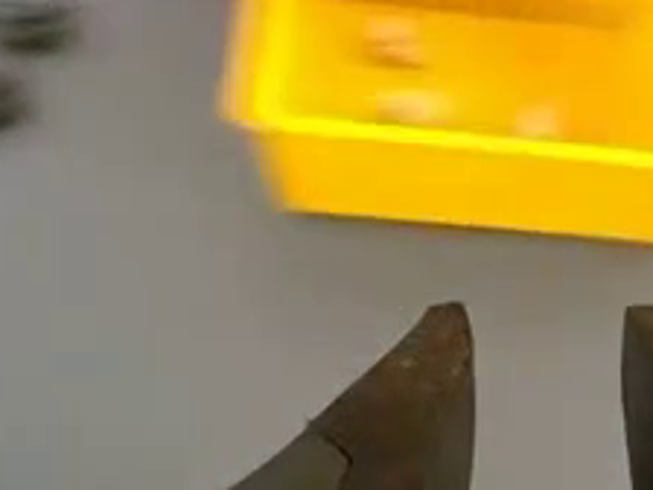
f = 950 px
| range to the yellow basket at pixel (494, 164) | 10 inches |
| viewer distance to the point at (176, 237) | 11 inches |
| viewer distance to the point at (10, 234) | 11 inches |
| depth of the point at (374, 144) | 10 inches |
